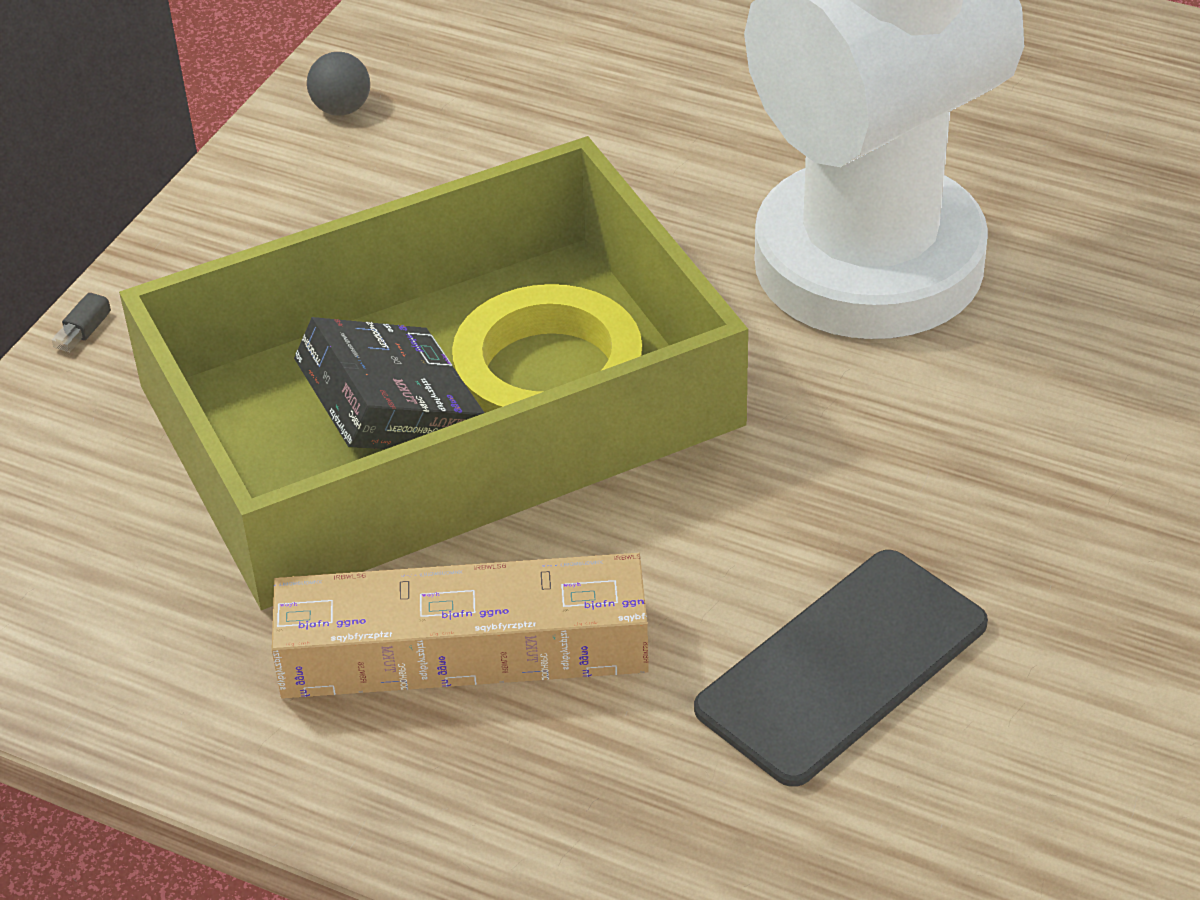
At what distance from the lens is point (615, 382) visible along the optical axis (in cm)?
129.0

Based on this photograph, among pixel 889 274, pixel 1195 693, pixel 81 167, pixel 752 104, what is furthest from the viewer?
pixel 81 167

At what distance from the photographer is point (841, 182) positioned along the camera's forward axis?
1371 mm

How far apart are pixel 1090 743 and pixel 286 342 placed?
0.537m

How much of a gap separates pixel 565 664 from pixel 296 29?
1.840 metres

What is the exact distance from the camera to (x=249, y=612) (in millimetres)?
1275

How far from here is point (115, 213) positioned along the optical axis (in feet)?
7.023

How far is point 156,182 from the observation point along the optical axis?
7.182 ft

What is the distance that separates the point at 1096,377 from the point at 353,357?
434 millimetres

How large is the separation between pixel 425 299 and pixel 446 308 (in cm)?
1.6

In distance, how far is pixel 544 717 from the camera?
3.995ft

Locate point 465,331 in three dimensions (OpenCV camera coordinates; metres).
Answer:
(-0.079, -0.070, 1.389)

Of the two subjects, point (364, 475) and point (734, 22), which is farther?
point (734, 22)

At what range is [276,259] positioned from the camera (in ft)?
4.519

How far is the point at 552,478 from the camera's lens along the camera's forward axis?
4.319 feet

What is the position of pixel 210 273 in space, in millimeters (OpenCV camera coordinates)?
(-225, -102, 1361)

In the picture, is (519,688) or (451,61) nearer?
(519,688)
